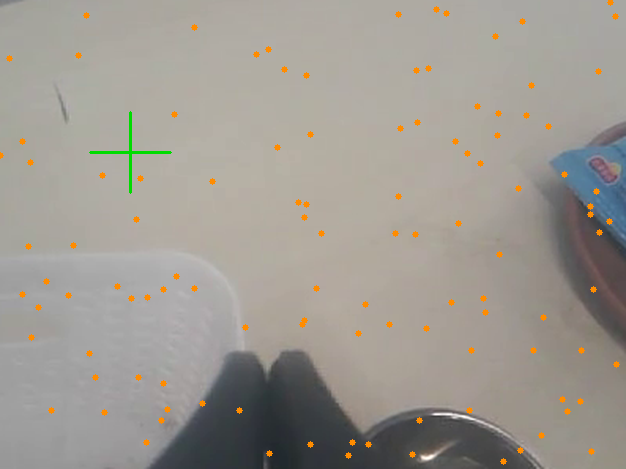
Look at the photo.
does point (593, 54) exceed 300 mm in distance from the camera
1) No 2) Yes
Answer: 2
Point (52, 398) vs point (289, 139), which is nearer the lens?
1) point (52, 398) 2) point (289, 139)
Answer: 1
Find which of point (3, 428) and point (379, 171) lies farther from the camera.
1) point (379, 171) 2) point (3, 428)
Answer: 1
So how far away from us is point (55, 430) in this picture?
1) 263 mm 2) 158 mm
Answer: 1
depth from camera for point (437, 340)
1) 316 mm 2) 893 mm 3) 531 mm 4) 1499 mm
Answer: 1
